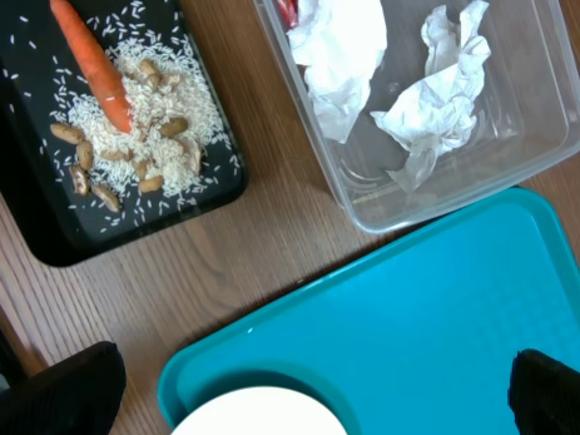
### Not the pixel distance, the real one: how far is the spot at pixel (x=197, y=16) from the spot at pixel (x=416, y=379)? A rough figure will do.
That's roughly 39 centimetres.

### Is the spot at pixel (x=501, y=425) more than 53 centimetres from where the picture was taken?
no

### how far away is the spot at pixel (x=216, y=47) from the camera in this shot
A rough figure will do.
Depth: 36 centimetres.

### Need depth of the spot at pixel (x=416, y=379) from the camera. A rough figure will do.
Around 40 centimetres.

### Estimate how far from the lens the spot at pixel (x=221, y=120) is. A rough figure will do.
36 centimetres from the camera.

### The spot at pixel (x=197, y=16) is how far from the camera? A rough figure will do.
It's roughly 36 centimetres from the lens.

